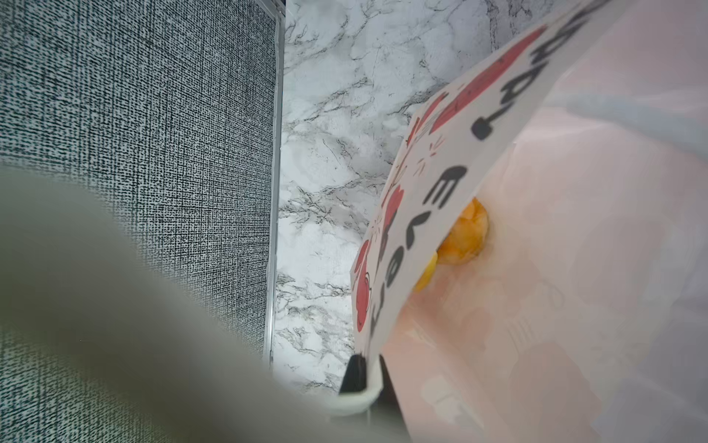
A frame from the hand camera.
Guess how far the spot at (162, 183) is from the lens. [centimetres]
I'd say 32.7 cm.
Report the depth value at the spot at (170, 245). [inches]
Estimated at 13.5 in.
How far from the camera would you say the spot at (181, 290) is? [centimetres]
It's about 35.5 cm away.
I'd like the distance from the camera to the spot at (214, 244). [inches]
Looks like 15.7 in.
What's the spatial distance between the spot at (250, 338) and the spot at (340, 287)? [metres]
Around 0.230 m.
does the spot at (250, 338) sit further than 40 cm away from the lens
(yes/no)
Yes.
